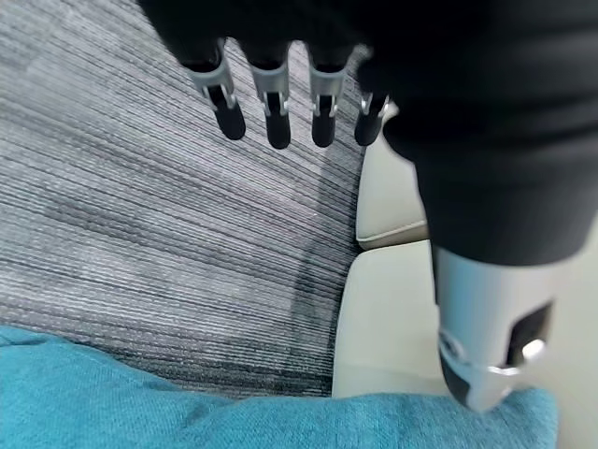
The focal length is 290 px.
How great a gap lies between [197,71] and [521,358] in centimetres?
14.6

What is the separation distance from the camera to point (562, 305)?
9.36 inches

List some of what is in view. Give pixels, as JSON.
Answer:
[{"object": "cushion", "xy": [141, 401]}]

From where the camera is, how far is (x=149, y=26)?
1.443ft

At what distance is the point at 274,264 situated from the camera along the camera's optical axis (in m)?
0.507

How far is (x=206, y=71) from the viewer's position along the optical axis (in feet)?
0.375

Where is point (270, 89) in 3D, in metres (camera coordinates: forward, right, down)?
(0.151, -0.018, -0.078)

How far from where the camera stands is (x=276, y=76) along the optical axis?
14.1 cm

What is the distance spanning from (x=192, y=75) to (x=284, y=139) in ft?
0.298

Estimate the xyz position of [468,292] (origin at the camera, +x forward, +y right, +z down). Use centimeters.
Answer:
(7.2, 4.0, 1.2)

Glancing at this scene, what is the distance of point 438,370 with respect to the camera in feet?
1.087

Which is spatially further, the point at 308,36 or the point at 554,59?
the point at 308,36

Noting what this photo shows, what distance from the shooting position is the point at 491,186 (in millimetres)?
54

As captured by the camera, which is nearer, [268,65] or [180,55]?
[180,55]

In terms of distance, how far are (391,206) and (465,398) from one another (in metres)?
0.465

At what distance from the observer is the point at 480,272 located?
67 millimetres

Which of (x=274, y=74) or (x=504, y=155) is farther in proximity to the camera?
(x=274, y=74)

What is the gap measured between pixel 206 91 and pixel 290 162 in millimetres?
434
